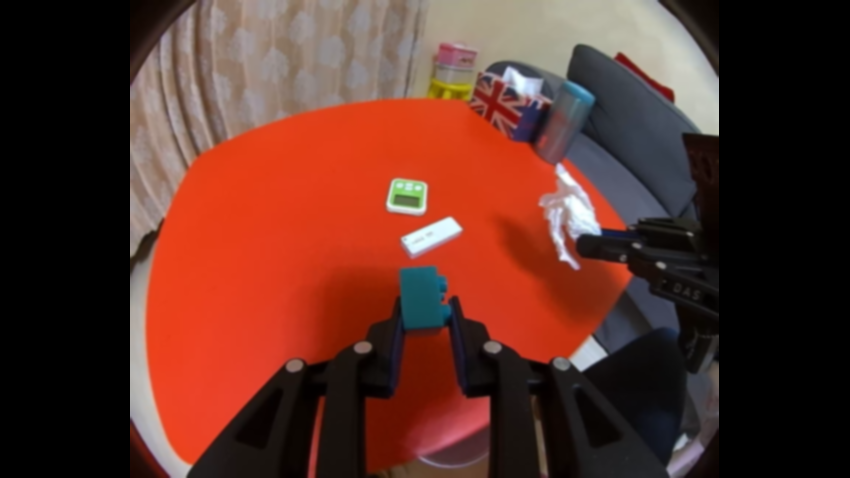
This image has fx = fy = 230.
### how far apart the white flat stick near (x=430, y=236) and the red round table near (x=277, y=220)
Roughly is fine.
6 inches.

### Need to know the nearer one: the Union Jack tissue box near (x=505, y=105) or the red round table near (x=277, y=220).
The red round table.

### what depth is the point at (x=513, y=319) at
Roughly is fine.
7 inches.

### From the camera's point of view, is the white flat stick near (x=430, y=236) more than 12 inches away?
No.

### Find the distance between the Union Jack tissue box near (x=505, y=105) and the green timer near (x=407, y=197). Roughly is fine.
12 inches.

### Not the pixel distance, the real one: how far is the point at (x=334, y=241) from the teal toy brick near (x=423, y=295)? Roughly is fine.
5 inches.

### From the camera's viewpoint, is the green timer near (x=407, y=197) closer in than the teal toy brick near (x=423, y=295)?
No.

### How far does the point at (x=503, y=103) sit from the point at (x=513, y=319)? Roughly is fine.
15 inches.

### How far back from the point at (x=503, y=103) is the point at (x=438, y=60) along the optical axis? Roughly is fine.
28 inches.

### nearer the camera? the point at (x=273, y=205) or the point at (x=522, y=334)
The point at (x=522, y=334).

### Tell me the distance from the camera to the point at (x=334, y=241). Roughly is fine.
8 inches.

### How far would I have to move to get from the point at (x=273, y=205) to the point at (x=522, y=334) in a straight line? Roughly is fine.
11 inches.

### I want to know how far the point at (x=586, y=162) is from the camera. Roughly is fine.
20 inches.

